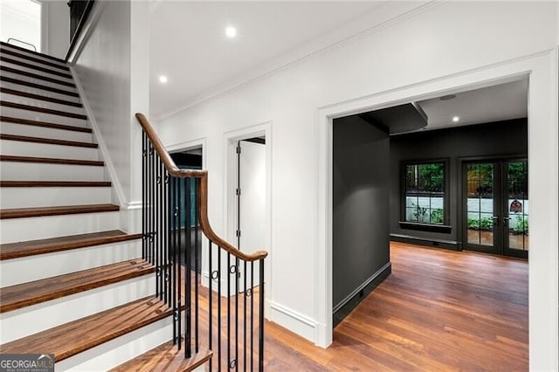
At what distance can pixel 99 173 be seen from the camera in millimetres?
2402

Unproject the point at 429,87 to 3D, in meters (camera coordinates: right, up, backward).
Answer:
(1.09, 0.71, -1.88)

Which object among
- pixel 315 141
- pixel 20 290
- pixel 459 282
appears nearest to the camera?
pixel 20 290

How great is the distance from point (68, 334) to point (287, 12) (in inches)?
102

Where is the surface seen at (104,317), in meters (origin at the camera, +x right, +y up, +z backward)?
(-1.02, -0.77, -1.51)

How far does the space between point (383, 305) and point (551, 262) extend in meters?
2.17

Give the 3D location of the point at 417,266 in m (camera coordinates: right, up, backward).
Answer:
(2.60, -1.52, -4.89)

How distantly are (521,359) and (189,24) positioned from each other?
4.15 meters

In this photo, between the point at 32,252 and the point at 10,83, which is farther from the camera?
the point at 10,83

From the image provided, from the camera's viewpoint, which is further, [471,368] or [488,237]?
[488,237]

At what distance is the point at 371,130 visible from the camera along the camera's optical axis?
3795 mm

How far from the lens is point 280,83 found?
112 inches

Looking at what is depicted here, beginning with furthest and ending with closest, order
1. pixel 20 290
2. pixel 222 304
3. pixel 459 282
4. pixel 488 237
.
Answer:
pixel 488 237, pixel 459 282, pixel 222 304, pixel 20 290

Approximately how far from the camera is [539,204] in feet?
4.95

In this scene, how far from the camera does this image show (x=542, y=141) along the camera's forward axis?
1.48 meters

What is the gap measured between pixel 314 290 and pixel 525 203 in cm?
556

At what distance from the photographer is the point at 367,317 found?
302 cm

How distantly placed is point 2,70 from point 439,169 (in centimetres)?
796

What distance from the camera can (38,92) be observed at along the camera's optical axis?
2.97m

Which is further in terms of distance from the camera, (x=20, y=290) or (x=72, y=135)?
(x=72, y=135)

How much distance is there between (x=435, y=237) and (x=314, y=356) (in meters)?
5.37

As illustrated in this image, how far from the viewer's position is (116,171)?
220cm

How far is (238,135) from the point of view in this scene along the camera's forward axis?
3.35 m
